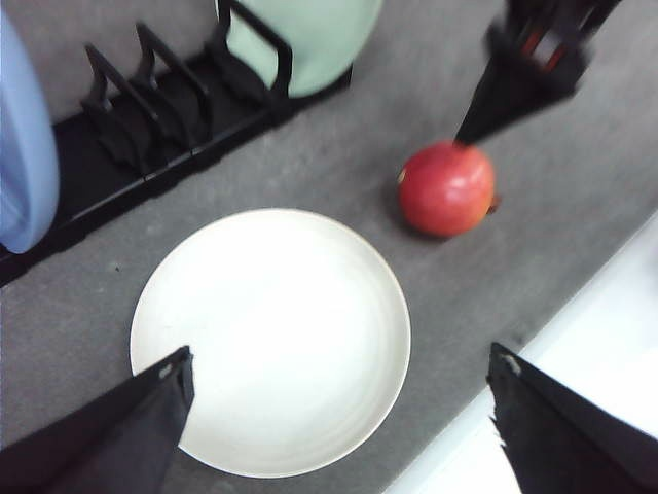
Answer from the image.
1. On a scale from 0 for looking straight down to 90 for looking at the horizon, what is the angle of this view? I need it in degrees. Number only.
29
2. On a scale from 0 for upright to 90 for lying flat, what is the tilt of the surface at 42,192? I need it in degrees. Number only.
7
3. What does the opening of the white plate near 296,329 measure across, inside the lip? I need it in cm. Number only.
19.4
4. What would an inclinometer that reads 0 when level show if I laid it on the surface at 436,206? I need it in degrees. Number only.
64
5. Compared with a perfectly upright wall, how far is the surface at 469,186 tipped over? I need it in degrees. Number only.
61
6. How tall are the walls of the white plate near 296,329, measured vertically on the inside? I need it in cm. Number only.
2.0
